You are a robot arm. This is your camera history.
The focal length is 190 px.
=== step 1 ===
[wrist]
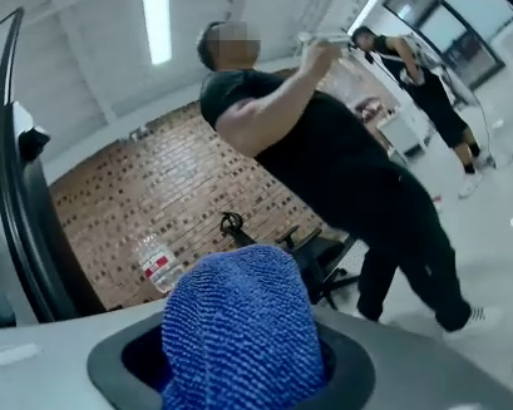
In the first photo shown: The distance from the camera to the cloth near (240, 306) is 6 cm.
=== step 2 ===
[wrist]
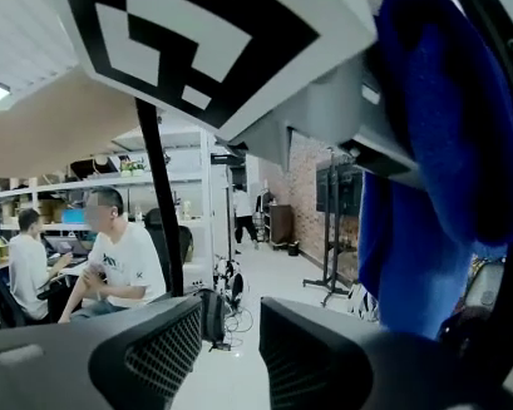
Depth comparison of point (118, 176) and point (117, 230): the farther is point (118, 176).
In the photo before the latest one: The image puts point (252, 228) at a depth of 153 cm.
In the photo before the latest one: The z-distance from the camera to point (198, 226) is 142 cm.
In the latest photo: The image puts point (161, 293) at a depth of 97 cm.
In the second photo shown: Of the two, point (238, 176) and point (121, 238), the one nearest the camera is point (121, 238).
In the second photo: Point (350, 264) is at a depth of 195 cm.
